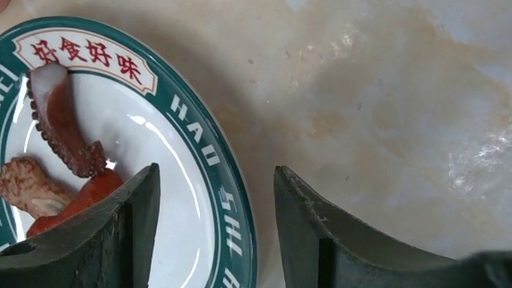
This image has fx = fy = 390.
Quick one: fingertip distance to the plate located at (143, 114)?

Roughly 2.4 inches.

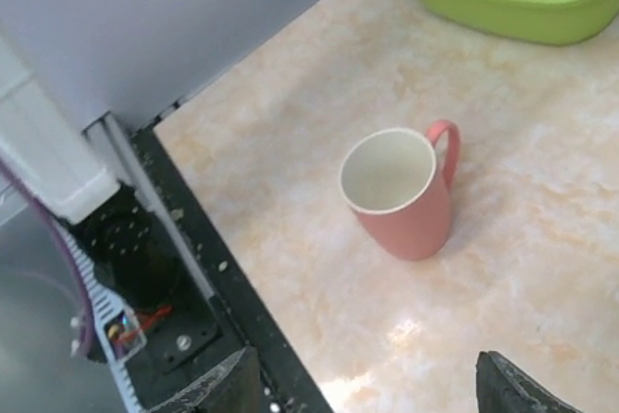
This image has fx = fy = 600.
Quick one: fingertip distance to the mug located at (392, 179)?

Roughly 15.5 inches.

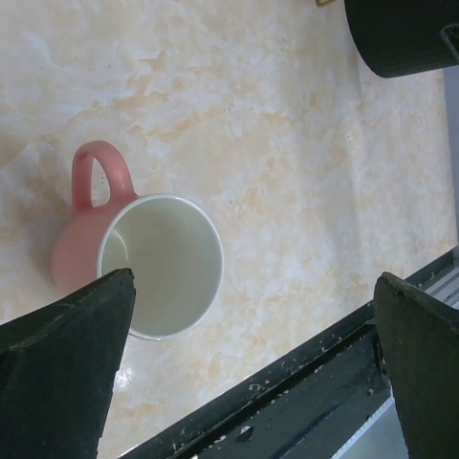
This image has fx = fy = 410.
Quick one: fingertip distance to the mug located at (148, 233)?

Roughly 6.0 inches.

